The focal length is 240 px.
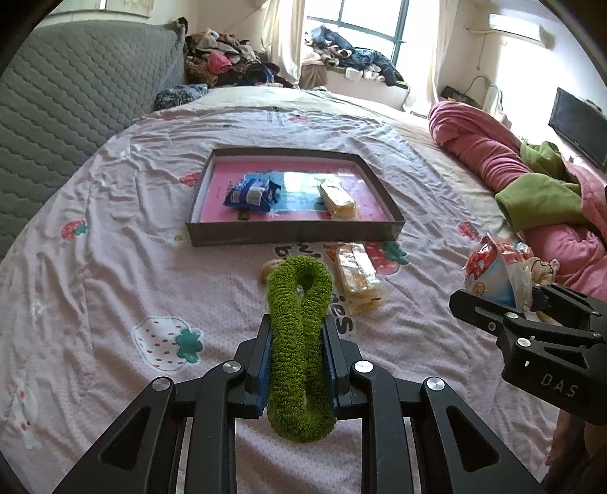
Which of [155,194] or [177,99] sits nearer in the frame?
[155,194]

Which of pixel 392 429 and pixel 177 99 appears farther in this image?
pixel 177 99

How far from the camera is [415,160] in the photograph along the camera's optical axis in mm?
591

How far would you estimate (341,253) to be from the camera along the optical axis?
270 mm

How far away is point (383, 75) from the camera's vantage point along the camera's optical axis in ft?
7.043

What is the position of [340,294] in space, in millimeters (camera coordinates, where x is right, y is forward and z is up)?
(41, 251, -51)

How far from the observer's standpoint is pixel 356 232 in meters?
0.316

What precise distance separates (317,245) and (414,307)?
147mm

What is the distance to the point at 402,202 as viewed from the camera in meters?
0.417

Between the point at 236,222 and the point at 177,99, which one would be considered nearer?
the point at 236,222

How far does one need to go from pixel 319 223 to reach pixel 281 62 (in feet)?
7.587

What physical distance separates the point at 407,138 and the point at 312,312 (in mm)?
918

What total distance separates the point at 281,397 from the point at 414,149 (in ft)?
2.473

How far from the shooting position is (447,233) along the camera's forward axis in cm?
36.7

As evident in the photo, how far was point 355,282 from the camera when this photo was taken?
233 millimetres

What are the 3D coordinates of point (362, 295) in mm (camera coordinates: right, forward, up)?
(59, 227, -48)

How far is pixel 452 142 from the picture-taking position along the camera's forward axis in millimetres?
741

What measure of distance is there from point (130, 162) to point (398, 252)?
0.570m

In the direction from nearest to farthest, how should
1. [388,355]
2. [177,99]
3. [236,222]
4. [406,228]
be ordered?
1. [388,355]
2. [236,222]
3. [406,228]
4. [177,99]

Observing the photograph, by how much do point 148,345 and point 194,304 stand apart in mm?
65

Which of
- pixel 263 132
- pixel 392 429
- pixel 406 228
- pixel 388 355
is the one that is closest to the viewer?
pixel 392 429

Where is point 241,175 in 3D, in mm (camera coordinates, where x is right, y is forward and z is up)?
(-110, 402, 130)

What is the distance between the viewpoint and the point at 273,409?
0.261 ft
